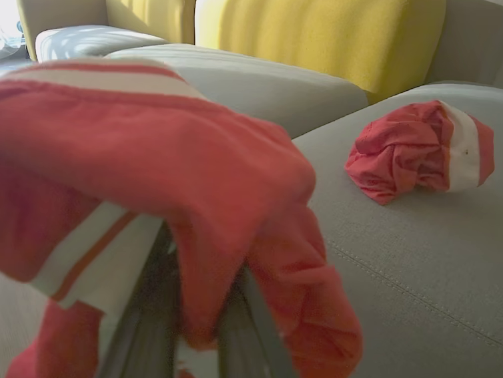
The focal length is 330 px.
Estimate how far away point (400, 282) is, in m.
0.389
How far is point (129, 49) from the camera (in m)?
1.648
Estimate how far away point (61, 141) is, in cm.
7.1
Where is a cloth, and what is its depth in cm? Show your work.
Pixel: (424, 147)
Endpoints: (410, 104), (425, 187)
Size in the image = √((425 − 410)² + (187 − 104)²) = 84 px
Physical size ≈ 12.0 cm
Depth = focal length × physical size ÷ size in the image = 330 × 12.0 ÷ 84 = 47.1 cm
